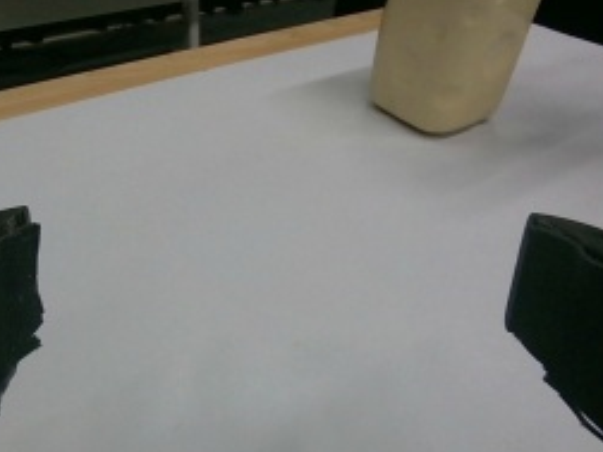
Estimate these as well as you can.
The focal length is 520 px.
The z-distance from the camera to point (70,204) is 30.2 cm.
Of point (72,84) and point (508,261), the more remote from the camera is point (72,84).
Out of point (443,414) and point (3,223), closest to the camera is point (3,223).
Looking at point (175,10) and point (386,446), the camera sits closer to point (386,446).
Point (70,204) lies at a distance from point (72,84) of about 22.1 cm.
Point (3,223) and point (443,414) sit about 20.0 cm from each other.
